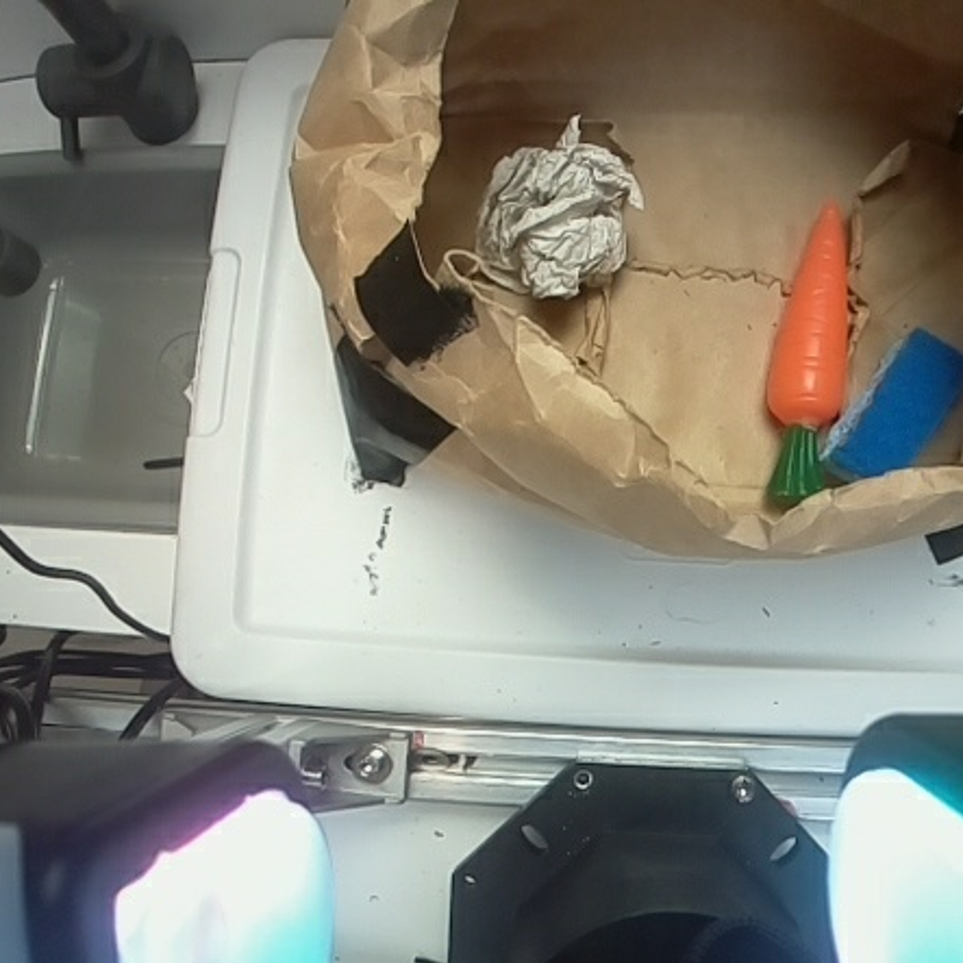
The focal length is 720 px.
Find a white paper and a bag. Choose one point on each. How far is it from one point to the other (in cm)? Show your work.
White paper: at (557, 216), depth ≈ 26.6 cm
Bag: at (542, 424), depth ≈ 17.7 cm
Difference across the image ≈ 9.2 cm
Depth difference = 26.6 - 17.7 = 8.9 cm
Distance = √(difference across the image² + depth difference²) = √(9.2² + 8.9²) = 12.8 cm
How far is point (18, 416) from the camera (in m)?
0.368
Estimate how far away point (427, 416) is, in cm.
22.7
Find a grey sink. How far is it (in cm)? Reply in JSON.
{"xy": [46, 327], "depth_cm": 37.7}
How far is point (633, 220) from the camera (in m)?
0.307
